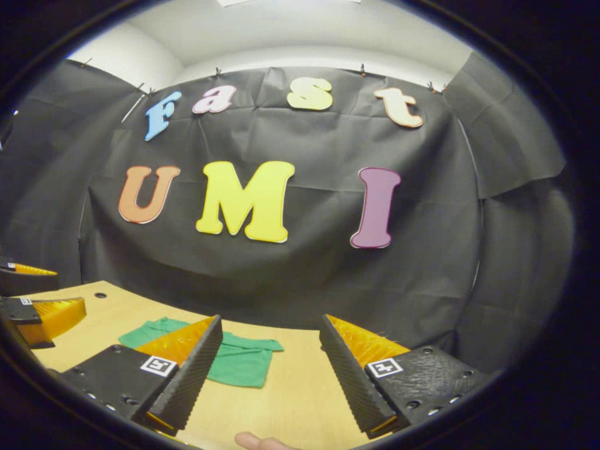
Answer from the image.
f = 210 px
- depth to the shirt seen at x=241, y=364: 37 centimeters
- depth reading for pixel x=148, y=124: 73 centimeters
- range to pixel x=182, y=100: 74 centimeters
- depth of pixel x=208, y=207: 69 centimeters
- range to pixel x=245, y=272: 65 centimeters
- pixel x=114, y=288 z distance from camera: 56 centimeters
